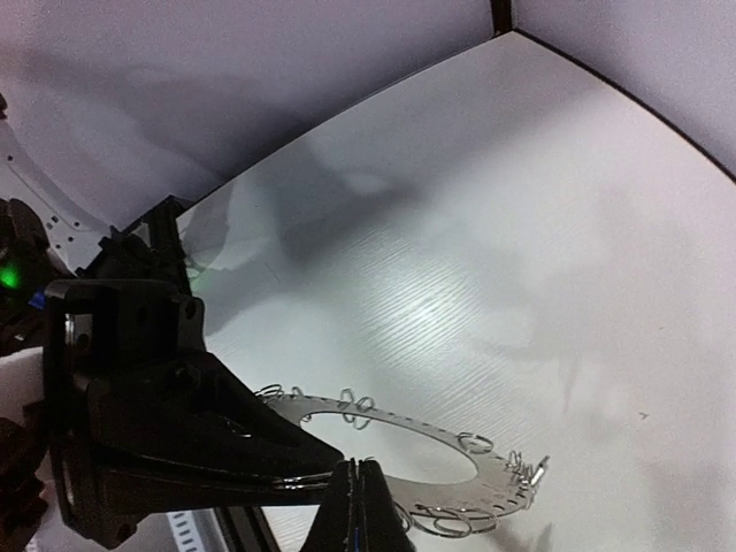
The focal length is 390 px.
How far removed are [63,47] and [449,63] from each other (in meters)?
0.609

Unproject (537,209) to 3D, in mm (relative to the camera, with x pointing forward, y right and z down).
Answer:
(420, 209, -78)

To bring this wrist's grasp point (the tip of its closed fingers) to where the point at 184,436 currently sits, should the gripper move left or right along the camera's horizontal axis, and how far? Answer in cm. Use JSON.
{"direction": "left", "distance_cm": 5.0}

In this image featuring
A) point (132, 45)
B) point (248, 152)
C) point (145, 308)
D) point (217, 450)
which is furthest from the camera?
point (248, 152)

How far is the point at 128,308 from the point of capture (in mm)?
125

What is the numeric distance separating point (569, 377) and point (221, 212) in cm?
51.8

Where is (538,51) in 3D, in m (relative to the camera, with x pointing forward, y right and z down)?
(0.561, 0.316, -0.394)

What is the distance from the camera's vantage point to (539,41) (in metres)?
0.587

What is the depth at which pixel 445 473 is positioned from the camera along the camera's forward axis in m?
0.323

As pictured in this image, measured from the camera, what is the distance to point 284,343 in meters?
0.436

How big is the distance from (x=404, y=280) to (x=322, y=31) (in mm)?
426

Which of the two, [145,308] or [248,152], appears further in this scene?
[248,152]

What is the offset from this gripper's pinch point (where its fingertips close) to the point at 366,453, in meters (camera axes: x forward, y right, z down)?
(0.259, 0.008, 0.118)

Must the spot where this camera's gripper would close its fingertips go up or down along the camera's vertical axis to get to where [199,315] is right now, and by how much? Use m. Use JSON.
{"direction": "up", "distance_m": 0.035}

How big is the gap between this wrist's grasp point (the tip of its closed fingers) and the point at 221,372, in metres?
0.072

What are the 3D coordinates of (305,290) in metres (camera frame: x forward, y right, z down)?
(0.461, -0.062, 0.016)

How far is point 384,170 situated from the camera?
51.5 cm

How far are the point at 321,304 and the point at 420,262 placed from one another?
0.396 feet

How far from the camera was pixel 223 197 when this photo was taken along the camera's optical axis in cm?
59.4

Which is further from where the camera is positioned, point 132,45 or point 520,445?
point 132,45

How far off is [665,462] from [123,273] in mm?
591

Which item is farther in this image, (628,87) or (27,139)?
(628,87)

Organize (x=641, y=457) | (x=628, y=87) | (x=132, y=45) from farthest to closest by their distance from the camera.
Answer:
(x=628, y=87)
(x=132, y=45)
(x=641, y=457)

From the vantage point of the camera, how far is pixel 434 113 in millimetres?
544

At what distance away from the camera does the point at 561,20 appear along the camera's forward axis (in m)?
0.513

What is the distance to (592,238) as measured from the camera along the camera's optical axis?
38.2cm

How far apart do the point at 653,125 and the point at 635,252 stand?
0.760 feet
